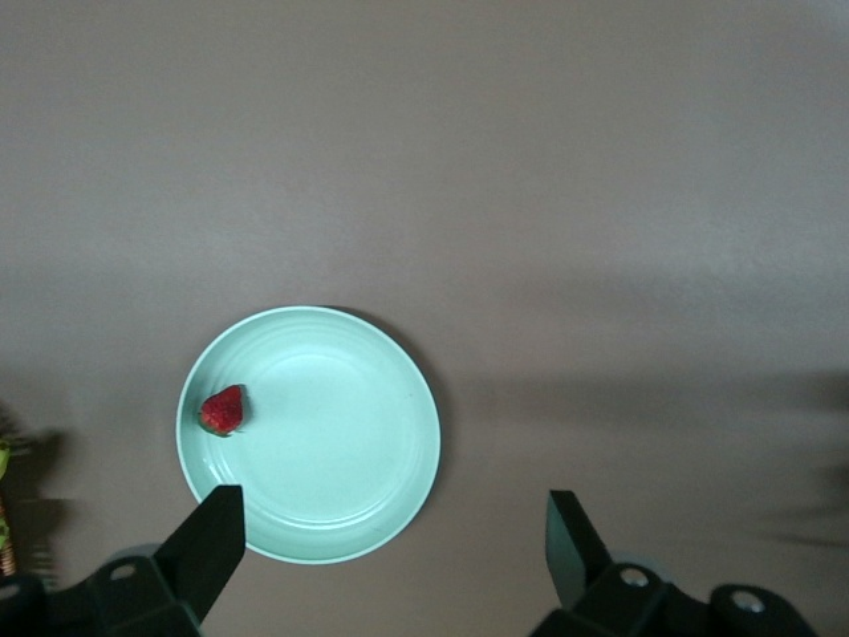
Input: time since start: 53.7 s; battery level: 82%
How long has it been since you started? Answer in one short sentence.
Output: It has been 53.7 seconds since I started.
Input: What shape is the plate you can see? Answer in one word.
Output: Round
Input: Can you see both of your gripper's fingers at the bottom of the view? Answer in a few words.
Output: Yes, both are visible.
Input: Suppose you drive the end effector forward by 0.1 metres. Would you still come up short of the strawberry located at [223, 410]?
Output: Yes
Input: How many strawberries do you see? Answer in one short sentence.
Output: I see one strawberry.
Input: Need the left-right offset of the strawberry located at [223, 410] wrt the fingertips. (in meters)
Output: Left 0.142 metres
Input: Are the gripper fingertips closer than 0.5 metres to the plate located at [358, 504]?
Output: Yes
